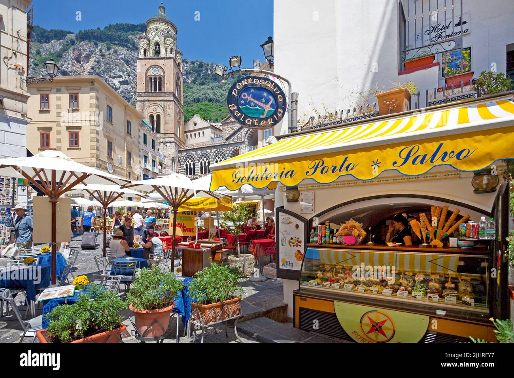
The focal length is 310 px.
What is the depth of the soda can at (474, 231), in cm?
343.8
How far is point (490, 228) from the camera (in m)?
3.182
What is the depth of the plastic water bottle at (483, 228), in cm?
331.8
